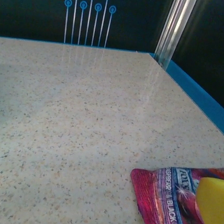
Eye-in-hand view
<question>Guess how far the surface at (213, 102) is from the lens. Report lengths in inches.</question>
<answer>17.6 inches</answer>
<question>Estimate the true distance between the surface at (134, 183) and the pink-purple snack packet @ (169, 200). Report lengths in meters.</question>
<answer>0.042 meters</answer>
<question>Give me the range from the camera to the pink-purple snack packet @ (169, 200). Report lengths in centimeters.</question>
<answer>18.1 centimeters</answer>
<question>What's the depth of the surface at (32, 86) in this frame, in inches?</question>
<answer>12.6 inches</answer>
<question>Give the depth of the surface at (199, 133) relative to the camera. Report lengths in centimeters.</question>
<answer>32.4 centimeters</answer>
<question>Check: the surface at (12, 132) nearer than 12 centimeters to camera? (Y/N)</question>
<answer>N</answer>
